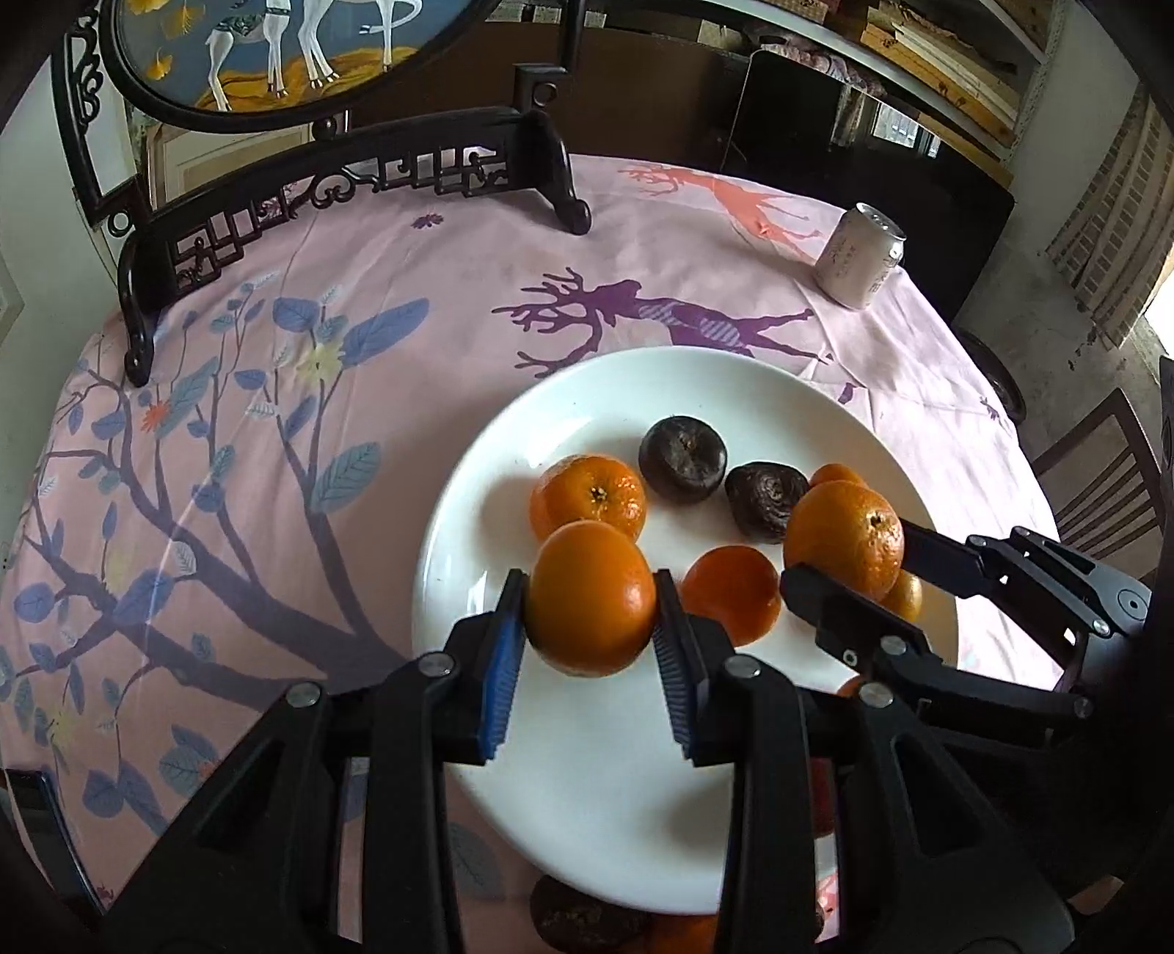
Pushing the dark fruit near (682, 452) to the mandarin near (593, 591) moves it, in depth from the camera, closer
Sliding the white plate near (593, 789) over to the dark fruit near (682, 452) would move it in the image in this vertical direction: up.
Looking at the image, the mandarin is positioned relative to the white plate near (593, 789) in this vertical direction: up.
